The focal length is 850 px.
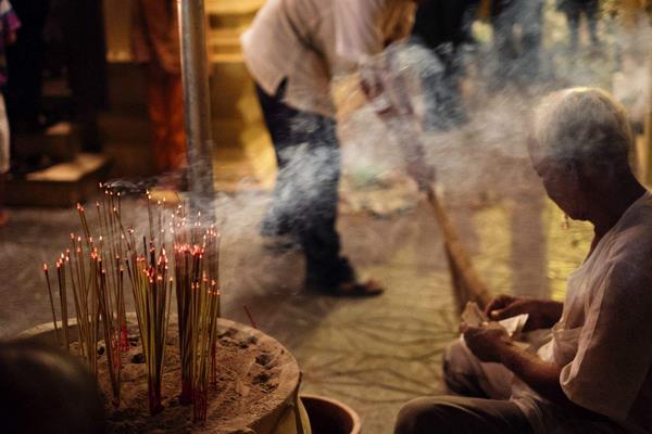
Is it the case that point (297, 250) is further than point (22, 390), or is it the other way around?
point (297, 250)

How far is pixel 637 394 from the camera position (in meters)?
2.27

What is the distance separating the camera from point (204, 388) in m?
2.28

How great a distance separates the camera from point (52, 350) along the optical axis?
1668mm

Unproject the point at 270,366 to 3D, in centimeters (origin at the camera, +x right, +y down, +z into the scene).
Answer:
(-17, 45, 255)

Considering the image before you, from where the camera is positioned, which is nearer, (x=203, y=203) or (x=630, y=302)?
(x=630, y=302)

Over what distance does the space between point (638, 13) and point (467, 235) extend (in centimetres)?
229

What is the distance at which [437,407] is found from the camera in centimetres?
252

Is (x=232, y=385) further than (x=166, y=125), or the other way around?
(x=166, y=125)

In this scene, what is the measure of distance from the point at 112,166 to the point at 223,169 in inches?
47.2

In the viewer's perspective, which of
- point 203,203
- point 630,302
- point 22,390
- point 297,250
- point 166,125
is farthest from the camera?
point 166,125

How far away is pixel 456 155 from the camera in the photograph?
10.0 metres

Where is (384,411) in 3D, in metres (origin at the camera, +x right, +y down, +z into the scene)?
(0.27, 0.90, 3.93)

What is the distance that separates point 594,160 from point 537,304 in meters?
0.80

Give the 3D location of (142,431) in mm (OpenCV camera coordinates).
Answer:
(-480, 562, 2225)

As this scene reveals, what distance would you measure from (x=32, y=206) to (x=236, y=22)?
2.67 meters

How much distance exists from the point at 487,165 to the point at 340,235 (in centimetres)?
343

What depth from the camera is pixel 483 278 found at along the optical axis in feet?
18.7

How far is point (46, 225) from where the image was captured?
275 inches

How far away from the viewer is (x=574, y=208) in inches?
95.1

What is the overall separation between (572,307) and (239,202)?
5.72m

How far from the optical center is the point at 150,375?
229 cm

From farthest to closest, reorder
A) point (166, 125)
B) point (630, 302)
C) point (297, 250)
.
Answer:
point (166, 125) → point (297, 250) → point (630, 302)
